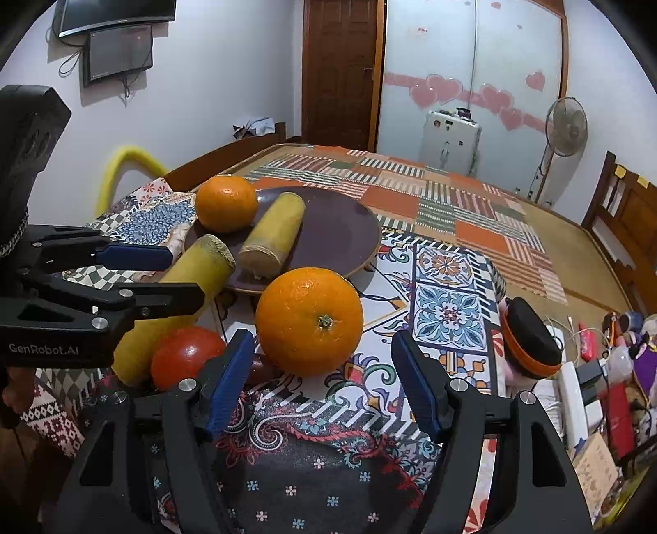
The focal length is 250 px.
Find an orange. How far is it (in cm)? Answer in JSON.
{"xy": [308, 314], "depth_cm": 12.6}
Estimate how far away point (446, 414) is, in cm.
6.3
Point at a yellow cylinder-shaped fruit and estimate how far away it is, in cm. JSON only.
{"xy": [265, 249], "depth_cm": 18.4}
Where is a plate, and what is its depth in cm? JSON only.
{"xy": [338, 238], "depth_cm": 25.2}
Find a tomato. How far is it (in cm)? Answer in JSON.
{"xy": [181, 353], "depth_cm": 10.9}
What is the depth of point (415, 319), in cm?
18.8
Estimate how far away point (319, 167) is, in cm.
98.8
